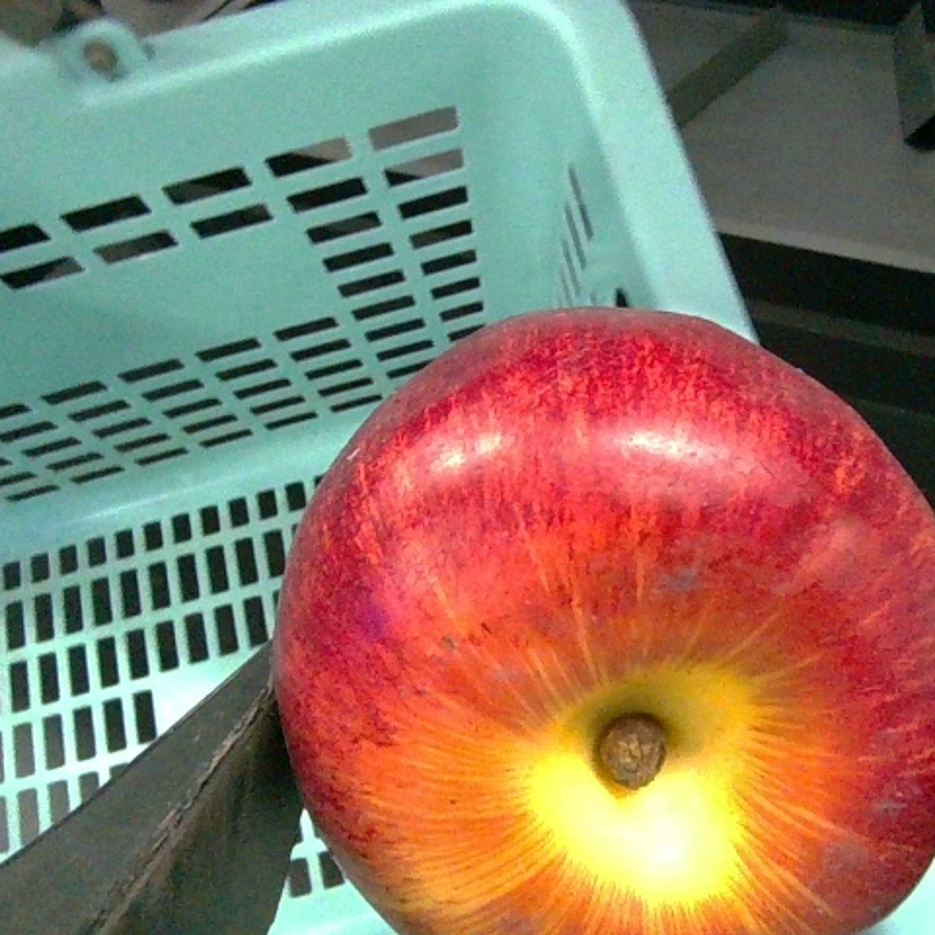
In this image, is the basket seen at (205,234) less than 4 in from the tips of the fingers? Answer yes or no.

no

